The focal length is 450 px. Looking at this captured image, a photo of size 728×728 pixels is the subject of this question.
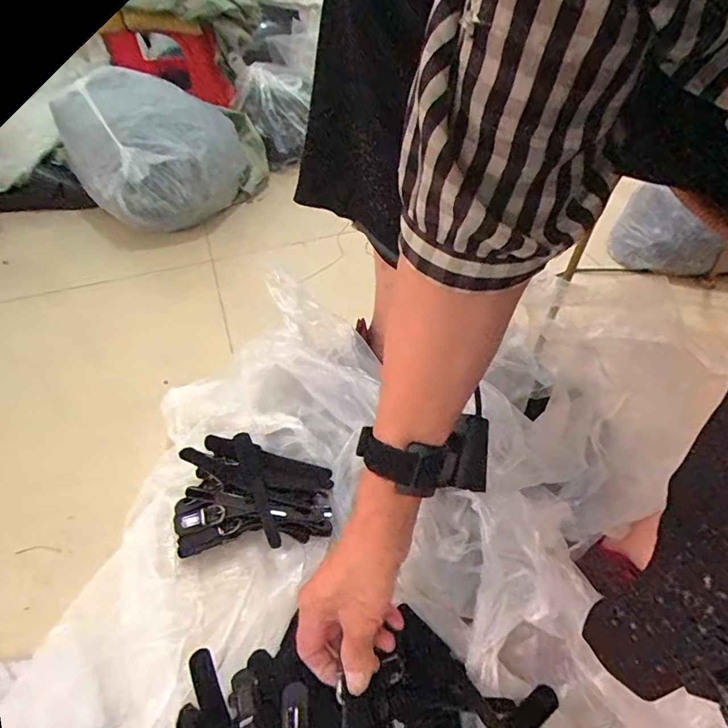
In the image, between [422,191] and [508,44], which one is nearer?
[508,44]

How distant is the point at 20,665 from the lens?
0.373m

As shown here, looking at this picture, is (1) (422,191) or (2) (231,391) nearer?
(1) (422,191)

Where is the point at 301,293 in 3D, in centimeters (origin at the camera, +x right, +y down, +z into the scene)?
(-6.0, -6.7, 43.1)

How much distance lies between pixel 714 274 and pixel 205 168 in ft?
2.629

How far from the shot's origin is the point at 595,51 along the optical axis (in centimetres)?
18.5

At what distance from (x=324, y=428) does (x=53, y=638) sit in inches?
11.36

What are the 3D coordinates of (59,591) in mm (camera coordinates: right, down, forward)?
(-287, 215, 427)

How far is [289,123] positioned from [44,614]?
80.2cm

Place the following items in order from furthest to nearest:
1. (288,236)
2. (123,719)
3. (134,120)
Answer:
(288,236), (134,120), (123,719)

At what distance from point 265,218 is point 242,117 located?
0.189m

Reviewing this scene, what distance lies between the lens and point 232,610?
39.5 centimetres

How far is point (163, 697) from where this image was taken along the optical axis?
0.349 meters

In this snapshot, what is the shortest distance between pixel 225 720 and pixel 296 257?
0.606 m

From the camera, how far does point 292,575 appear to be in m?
0.406

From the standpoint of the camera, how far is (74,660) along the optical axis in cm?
37.4

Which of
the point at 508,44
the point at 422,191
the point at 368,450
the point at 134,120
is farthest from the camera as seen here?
the point at 134,120

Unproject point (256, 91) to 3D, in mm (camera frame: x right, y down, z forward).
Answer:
(-190, -482, 802)

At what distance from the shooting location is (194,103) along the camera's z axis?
2.678 ft

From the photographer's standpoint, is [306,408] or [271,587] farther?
[306,408]

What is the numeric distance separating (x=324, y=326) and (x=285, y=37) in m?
0.750

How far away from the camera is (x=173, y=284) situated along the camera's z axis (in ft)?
2.372

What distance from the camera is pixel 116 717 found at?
1.136 feet
